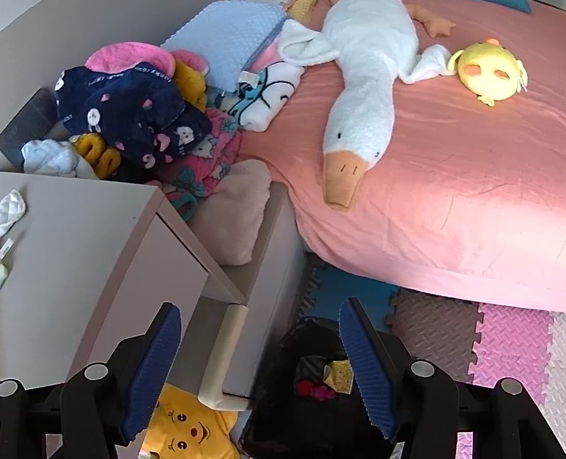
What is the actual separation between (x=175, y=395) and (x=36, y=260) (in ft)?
2.114

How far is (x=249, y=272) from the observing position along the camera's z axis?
608 mm

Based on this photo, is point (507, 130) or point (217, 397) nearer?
point (217, 397)

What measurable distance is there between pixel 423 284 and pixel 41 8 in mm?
1212

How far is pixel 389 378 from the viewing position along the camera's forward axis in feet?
0.251

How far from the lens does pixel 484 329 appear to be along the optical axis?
814 millimetres

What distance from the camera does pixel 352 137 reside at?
0.572 meters

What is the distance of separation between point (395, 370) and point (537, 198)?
27.22 inches

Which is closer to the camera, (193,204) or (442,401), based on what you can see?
(442,401)

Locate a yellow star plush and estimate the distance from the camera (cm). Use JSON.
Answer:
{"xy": [191, 446], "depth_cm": 71.3}

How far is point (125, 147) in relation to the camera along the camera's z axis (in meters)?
0.494

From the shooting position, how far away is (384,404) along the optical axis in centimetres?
7.2

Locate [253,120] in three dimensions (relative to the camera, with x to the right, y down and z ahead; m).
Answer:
(-0.064, -0.242, 0.690)

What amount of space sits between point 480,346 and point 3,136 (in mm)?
1331

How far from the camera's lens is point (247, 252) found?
0.615 meters

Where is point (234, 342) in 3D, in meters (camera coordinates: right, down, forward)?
(-0.083, 0.198, 0.538)

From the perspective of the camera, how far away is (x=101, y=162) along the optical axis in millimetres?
501

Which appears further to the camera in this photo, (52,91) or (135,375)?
(52,91)
